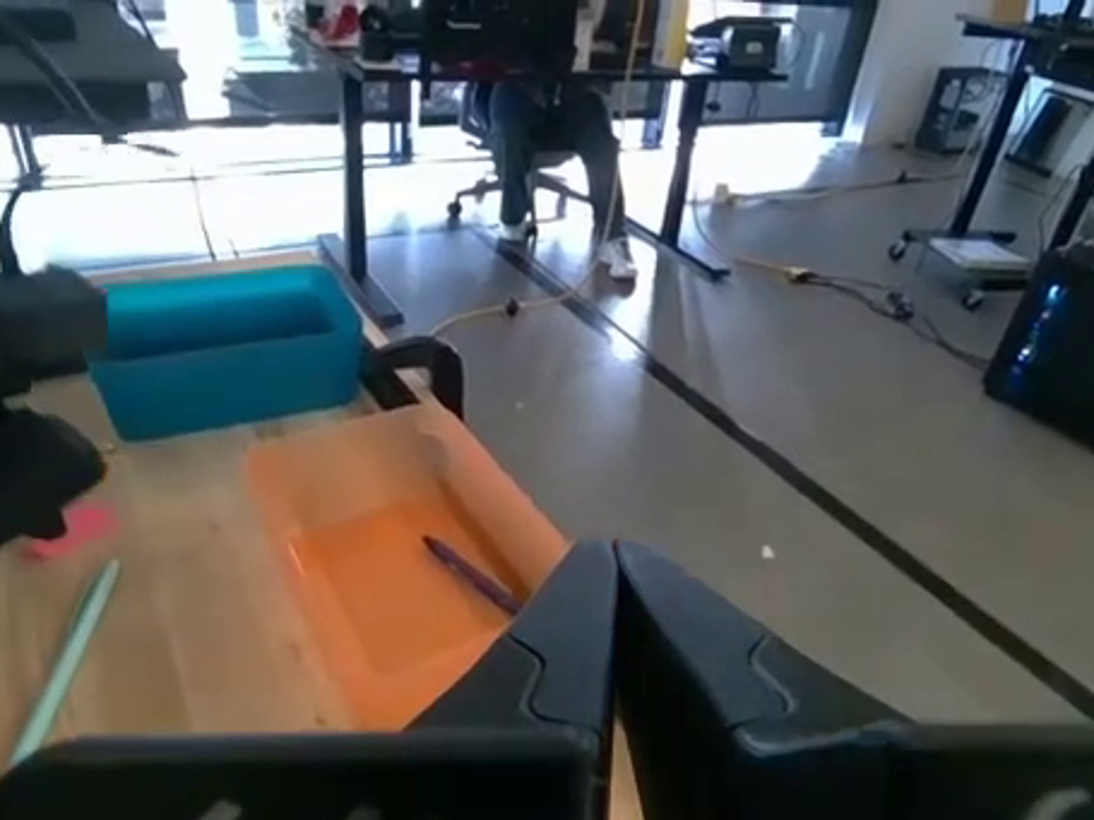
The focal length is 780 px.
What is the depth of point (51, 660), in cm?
39.0
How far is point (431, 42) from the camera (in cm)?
214.6
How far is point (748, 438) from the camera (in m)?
2.231
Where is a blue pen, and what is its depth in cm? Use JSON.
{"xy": [448, 556], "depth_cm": 47.0}
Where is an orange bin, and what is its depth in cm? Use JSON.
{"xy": [383, 479], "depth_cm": 50.3}
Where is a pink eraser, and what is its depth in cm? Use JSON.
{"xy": [85, 527], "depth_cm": 47.0}
